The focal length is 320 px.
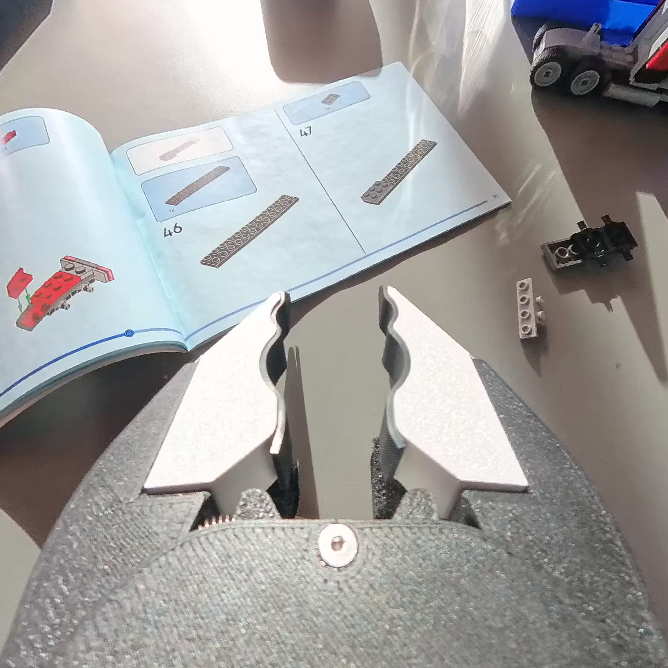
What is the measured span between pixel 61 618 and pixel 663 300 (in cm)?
25.9

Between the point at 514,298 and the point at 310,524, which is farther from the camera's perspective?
the point at 514,298

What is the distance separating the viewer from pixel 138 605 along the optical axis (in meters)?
0.045

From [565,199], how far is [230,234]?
196mm

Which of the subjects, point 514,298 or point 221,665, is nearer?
point 221,665

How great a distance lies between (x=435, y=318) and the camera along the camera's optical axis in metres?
0.164

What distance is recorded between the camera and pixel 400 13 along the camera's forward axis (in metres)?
0.230

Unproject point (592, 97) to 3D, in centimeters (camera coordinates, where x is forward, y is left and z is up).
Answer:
(21.4, -17.7, 16.1)

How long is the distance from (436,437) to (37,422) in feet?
0.550

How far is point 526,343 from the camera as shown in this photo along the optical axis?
16.2cm

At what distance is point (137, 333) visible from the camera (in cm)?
12.7

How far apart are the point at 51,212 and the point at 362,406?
0.158 m

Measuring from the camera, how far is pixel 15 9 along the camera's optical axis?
0.694ft

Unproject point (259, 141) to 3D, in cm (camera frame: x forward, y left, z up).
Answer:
(19.0, 4.4, 11.5)

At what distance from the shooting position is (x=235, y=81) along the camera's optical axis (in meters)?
0.204

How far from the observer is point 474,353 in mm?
159

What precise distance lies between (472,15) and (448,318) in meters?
0.242

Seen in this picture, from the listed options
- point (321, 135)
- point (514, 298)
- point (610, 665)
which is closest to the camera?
point (610, 665)

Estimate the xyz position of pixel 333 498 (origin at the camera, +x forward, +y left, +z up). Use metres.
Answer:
(0.138, 0.000, -0.070)

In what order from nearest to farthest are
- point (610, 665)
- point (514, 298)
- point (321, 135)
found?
point (610, 665)
point (514, 298)
point (321, 135)

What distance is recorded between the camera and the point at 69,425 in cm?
14.2

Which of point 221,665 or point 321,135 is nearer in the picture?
point 221,665

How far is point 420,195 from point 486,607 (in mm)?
185
